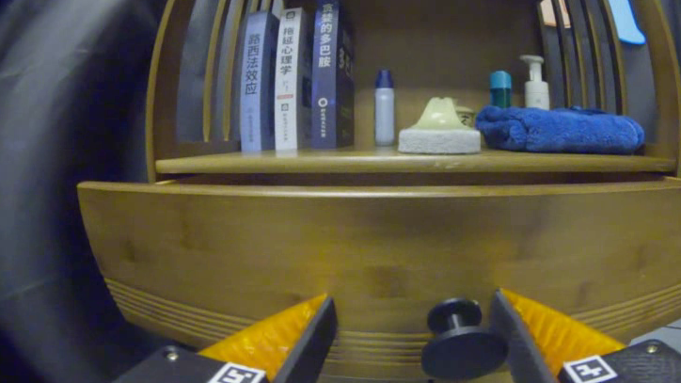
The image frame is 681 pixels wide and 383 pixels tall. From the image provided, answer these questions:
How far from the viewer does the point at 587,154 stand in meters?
0.236

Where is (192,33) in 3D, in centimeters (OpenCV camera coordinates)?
(-39.8, -43.1, 60.4)

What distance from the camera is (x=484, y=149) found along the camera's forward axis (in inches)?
12.18

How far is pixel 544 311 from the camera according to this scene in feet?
0.342

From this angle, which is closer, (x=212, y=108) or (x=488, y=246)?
(x=488, y=246)

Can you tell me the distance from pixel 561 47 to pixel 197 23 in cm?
81.6

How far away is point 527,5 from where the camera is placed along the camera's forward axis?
0.449 m

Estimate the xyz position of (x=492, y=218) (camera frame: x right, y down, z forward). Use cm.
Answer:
(7.5, 1.6, 14.1)

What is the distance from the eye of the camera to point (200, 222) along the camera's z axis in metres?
0.174

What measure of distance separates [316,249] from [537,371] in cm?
12.3

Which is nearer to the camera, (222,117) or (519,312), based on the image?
(519,312)

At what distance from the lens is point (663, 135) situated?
0.186 m

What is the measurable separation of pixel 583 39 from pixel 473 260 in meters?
0.500

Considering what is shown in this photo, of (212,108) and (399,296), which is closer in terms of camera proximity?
(399,296)

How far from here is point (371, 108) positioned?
55.7 centimetres

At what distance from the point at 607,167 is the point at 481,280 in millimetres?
180

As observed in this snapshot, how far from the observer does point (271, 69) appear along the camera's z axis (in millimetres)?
426

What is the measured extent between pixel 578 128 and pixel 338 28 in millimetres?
355

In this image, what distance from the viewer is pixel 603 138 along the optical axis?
0.751 ft

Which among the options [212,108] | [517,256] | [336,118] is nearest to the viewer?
[517,256]

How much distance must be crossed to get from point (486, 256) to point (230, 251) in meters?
0.145

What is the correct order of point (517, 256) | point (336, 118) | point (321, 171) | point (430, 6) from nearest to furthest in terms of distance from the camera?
point (517, 256) < point (321, 171) < point (336, 118) < point (430, 6)

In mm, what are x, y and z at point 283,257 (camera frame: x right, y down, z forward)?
(-33, 41, 166)
